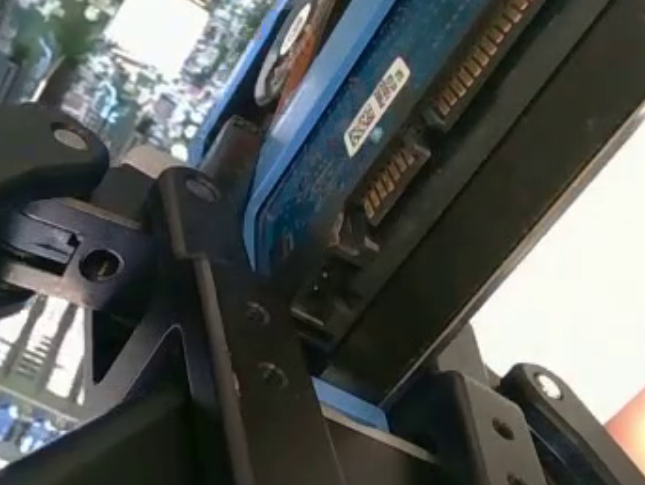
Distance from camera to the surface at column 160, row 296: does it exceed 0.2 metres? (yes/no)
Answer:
no
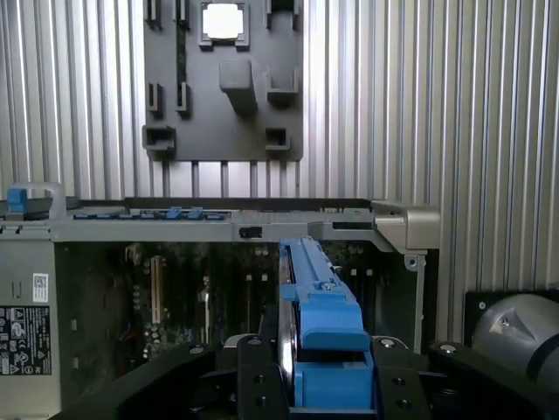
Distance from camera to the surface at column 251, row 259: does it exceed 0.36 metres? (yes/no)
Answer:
yes
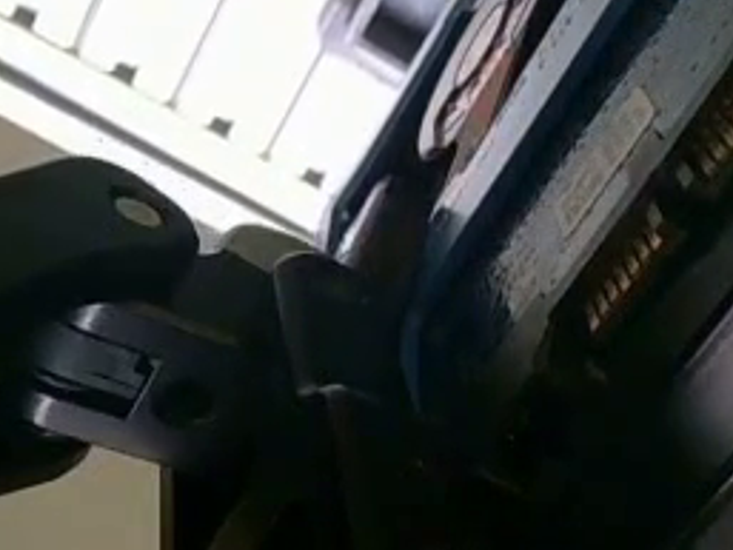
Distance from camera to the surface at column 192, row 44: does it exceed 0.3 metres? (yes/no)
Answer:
yes
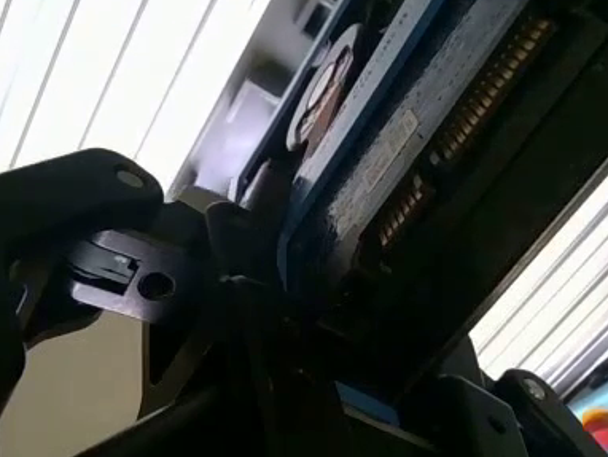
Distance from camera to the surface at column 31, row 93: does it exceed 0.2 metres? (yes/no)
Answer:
yes
